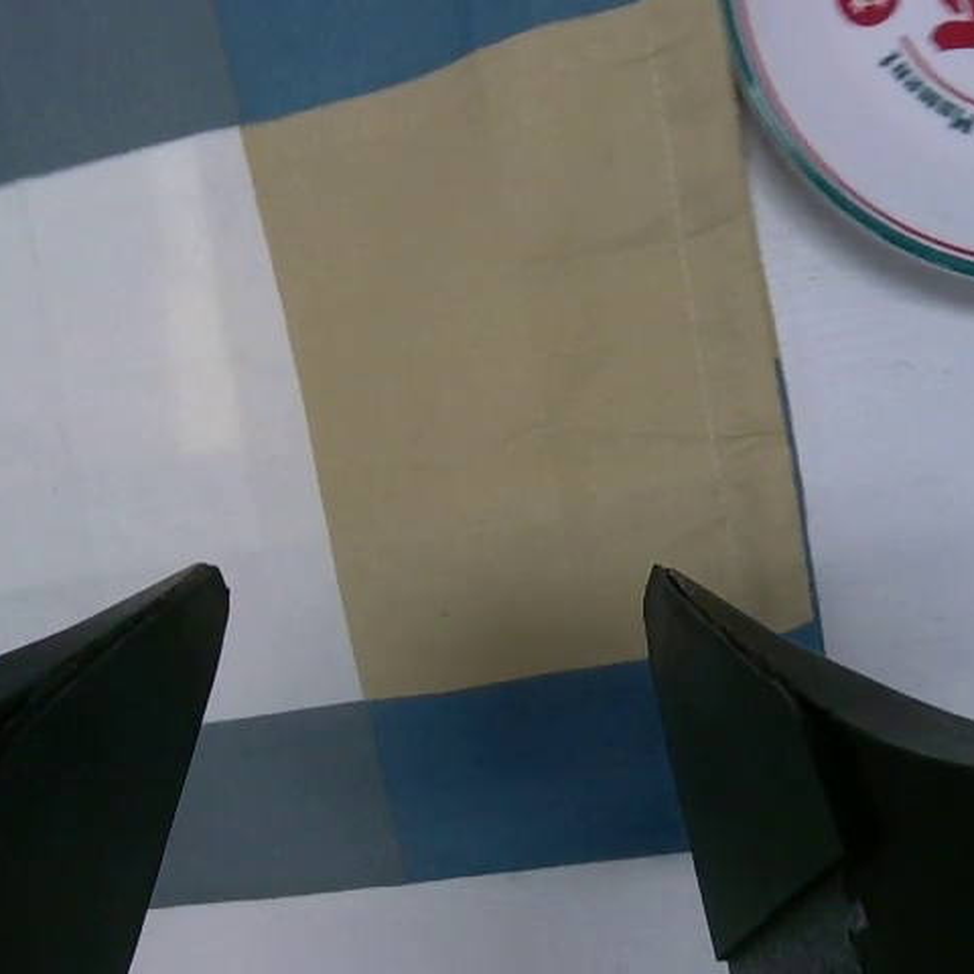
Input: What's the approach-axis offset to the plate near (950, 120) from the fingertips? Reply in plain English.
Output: Moving straight along its axis, the tool tip reaches the level of the plate near (950, 120) after 15.8 centimetres.
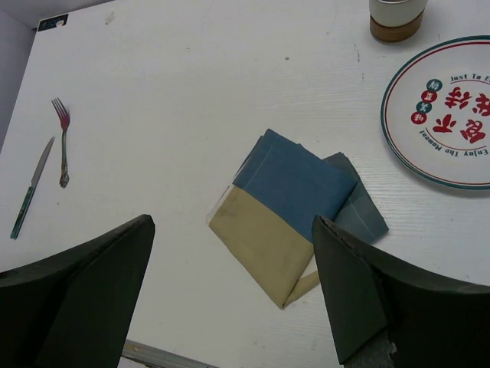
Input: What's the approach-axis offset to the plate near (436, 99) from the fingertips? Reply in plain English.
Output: Moving straight along its axis, the tool tip reaches the level of the plate near (436, 99) after 25.9 centimetres.
